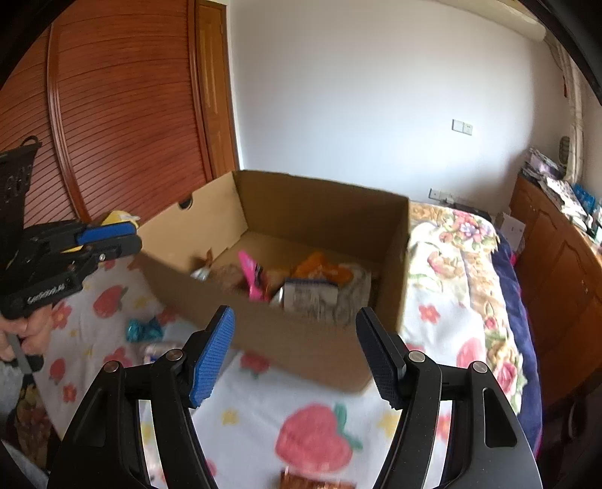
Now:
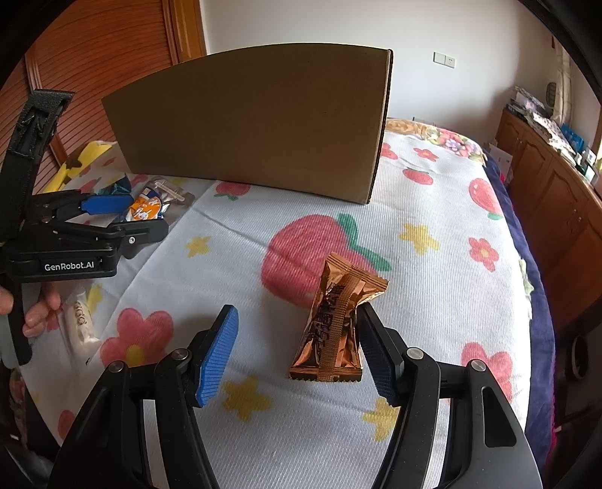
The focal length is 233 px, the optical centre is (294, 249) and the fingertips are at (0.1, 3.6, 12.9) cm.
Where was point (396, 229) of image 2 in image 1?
[376, 417]
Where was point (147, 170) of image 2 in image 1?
[176, 305]
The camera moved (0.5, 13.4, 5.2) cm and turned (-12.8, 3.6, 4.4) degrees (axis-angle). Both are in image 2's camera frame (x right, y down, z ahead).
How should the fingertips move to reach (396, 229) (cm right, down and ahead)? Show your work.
Same point in image 1: (376, 417)
Lens distortion: too large to triangulate
Estimated depth ≈ 16.6 cm
Right of the camera ≈ 7.8 cm
Down from the camera ≈ -1.5 cm
From the fingertips = (right, down, depth) − fingertips = (7.8, -1.5, 16.6) − (0.1, 3.6, 12.9) = (7.7, -5.1, 3.7) cm
Between the fingers? no
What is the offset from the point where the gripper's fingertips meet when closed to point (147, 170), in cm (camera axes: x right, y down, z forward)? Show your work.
Same point in image 1: (176, 305)
Lens distortion: too large to triangulate
Estimated depth ≈ 23.7 cm
Right of the camera ≈ -18.5 cm
Down from the camera ≈ -9.9 cm
From the fingertips = (right, down, depth) − fingertips = (-18.5, -9.9, 23.7) − (0.1, 3.6, 12.9) = (-18.6, -13.5, 10.8) cm
Between the fingers? no
